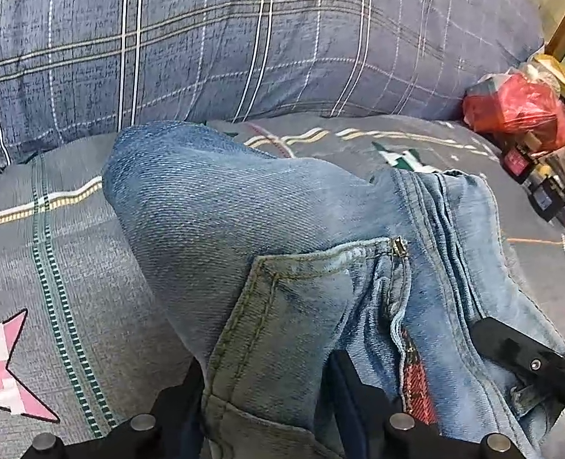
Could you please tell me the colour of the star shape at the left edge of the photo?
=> Pink and white
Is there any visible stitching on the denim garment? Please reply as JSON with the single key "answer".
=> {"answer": "yes"}
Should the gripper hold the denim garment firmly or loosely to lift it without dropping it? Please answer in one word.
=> Firmly
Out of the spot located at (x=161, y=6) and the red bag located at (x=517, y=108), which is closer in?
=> The spot located at (x=161, y=6)
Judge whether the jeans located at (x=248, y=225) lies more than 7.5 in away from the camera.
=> No
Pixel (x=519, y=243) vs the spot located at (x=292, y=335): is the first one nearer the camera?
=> No
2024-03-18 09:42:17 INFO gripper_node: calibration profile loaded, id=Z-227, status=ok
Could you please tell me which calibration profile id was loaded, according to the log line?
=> Z-227
